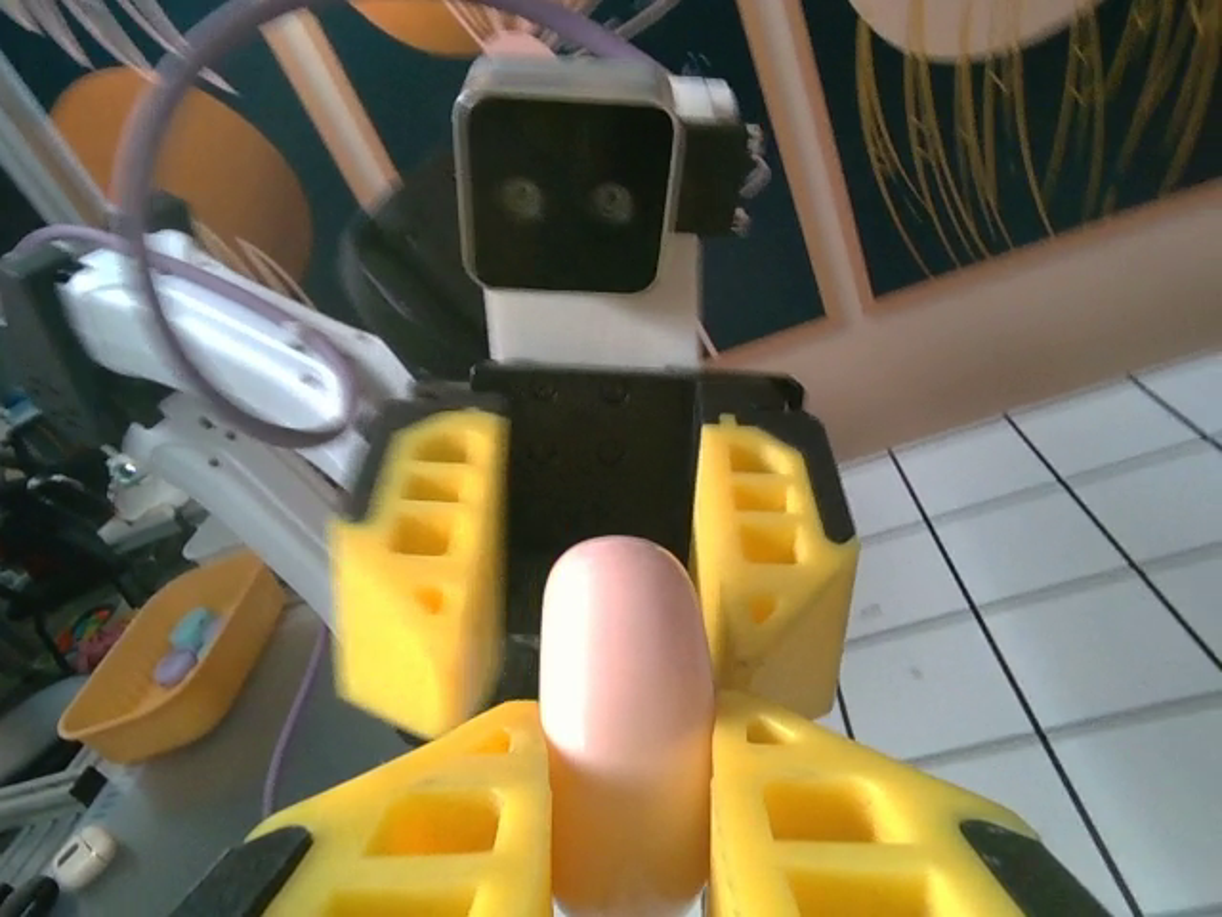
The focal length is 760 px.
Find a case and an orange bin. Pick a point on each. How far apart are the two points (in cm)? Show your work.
Case: pixel (621, 650), depth ≈ 8.1 cm
Orange bin: pixel (163, 660), depth ≈ 85.0 cm
Offset across the image ≈ 54.8 cm
Depth offset = 85.0 - 8.1 = 76.9 cm
Distance = √(offset across the image² + depth offset²) = √(54.8² + 76.9²) = 94.4 cm
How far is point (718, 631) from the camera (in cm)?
11.3
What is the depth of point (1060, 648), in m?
0.450
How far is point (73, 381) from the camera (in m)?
0.348
